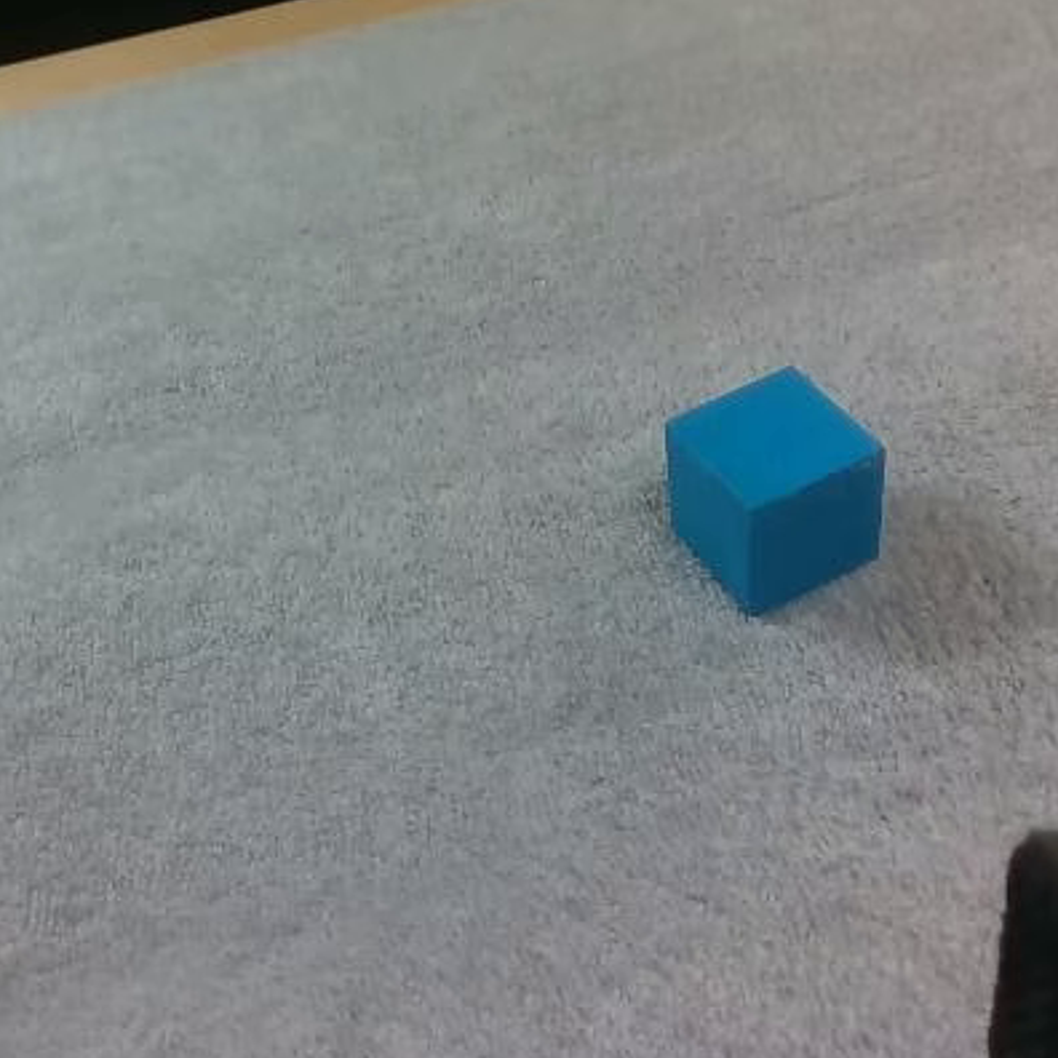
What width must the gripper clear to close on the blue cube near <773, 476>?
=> 0.058 m.
